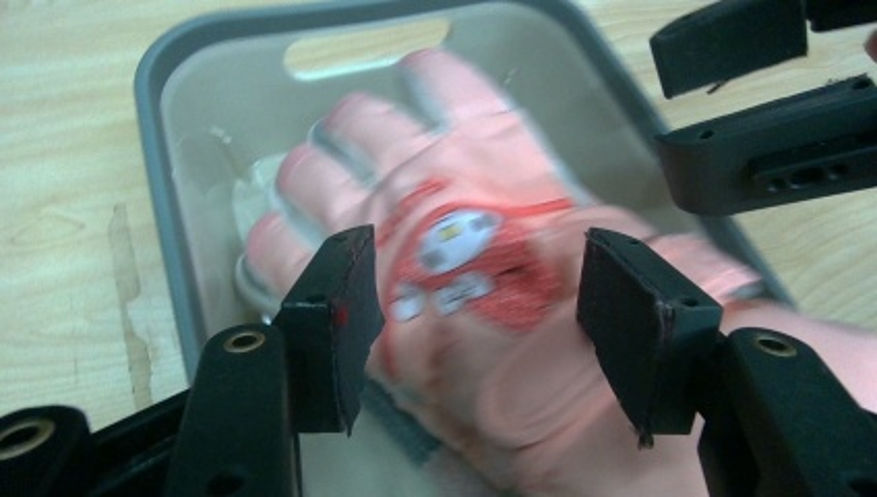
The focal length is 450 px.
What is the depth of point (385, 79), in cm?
23.9
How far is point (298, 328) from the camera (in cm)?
7.2
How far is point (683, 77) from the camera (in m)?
0.152
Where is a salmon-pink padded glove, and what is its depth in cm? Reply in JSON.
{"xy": [482, 361], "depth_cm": 12.2}
